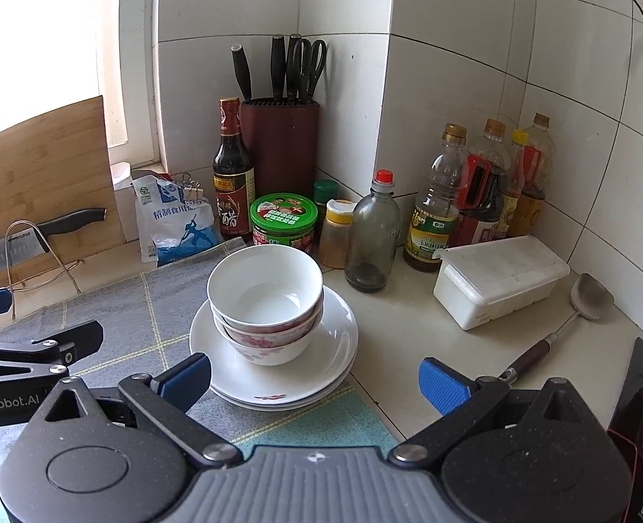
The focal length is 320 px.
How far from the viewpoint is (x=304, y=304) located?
0.322m

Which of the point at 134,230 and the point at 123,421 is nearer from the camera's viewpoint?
the point at 123,421

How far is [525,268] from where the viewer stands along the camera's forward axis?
1.400ft

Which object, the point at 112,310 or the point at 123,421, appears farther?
the point at 112,310

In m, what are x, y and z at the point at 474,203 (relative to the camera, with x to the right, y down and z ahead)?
(0.249, -0.097, 0.483)

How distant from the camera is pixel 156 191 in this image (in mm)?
479

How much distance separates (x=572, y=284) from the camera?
543 mm

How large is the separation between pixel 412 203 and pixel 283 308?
0.297 m

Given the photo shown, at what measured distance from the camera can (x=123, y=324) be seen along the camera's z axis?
380 mm

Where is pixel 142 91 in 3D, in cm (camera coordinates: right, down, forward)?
(-33.9, -33.2, 49.1)

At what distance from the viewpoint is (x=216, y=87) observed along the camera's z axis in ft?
1.598

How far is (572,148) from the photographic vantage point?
512 mm

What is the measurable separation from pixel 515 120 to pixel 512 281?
1.374 feet

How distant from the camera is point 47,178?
35.6cm

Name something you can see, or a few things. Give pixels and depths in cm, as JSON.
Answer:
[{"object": "white lidded box", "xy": [501, 281], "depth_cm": 39.0}, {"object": "green-lidded jar", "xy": [284, 220], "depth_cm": 47.2}, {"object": "knife block", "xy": [280, 138], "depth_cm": 49.5}, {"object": "vinegar bottle", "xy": [233, 172], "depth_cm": 48.1}, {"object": "spatula", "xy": [588, 298], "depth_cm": 46.6}, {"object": "salt bag", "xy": [175, 220], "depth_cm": 48.2}]

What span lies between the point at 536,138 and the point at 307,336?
1.911 ft

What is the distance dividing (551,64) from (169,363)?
2.853 feet

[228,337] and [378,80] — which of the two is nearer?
[228,337]
